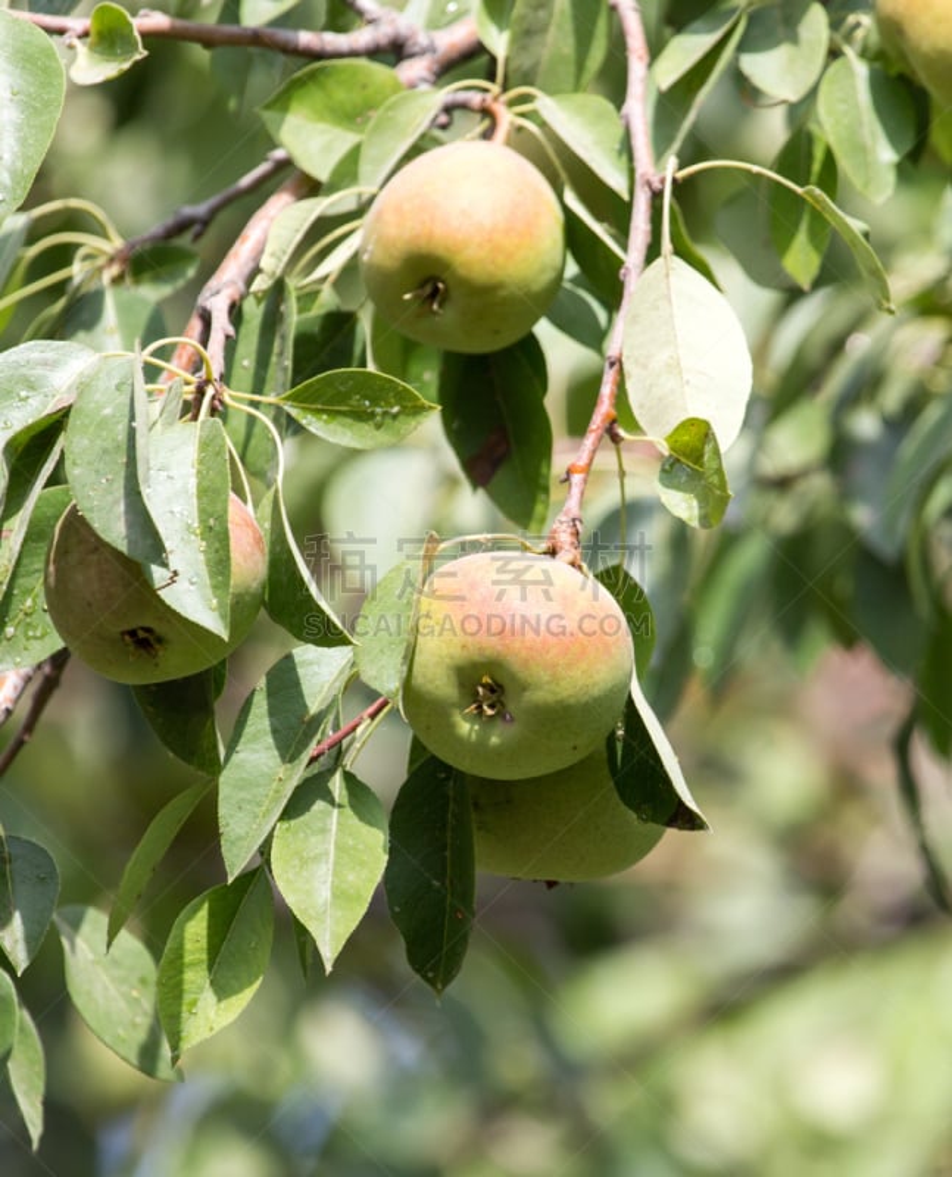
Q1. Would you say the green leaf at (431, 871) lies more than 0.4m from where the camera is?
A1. yep

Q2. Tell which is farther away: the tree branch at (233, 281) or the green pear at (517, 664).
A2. It would be the tree branch.

